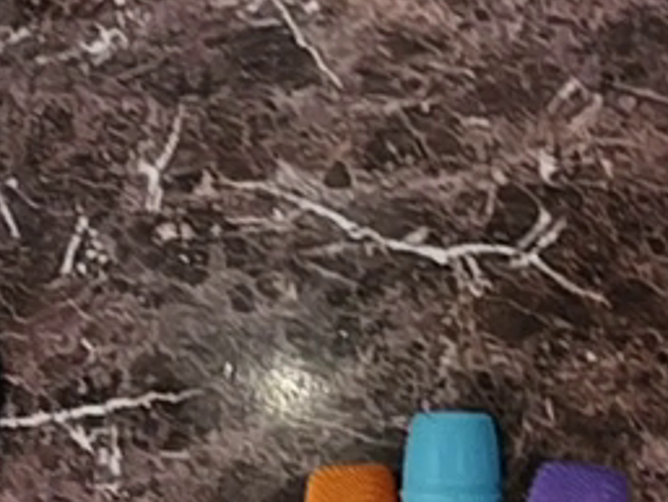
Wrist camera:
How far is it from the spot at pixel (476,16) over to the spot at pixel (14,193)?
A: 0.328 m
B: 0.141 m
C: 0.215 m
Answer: A: 0.328 m
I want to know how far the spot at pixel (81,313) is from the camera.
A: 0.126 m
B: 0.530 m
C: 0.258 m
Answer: B: 0.530 m
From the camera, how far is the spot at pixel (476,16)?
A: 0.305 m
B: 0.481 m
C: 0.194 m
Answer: B: 0.481 m
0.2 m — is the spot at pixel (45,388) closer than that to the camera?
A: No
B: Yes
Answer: A: No
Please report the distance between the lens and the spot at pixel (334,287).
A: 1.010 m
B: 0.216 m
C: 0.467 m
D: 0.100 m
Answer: C: 0.467 m
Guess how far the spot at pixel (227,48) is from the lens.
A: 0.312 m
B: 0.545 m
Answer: B: 0.545 m
